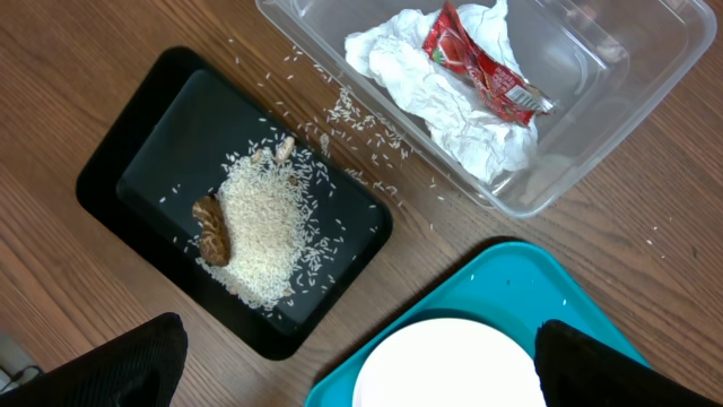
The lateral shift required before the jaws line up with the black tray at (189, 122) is 0.180 meters to the left.
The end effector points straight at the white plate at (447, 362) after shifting 0.083 meters to the right and 0.226 meters down.
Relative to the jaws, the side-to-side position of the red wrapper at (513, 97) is 0.123 meters to the right.
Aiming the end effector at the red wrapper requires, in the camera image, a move up.
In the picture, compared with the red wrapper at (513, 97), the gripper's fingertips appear lower.
